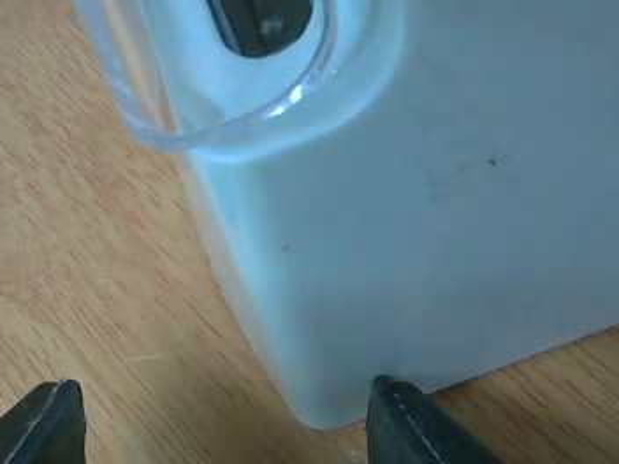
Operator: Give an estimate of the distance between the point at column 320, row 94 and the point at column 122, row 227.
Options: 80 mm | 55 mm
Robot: 80 mm
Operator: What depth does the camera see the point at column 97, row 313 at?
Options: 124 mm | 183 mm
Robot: 124 mm
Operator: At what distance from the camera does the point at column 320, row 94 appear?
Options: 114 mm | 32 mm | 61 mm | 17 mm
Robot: 61 mm
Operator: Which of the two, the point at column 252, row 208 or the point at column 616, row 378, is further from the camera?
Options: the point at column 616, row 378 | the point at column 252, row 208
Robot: the point at column 616, row 378
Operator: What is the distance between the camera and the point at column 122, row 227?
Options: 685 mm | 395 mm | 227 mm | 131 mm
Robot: 131 mm
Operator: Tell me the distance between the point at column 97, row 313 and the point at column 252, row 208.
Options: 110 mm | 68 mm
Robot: 68 mm
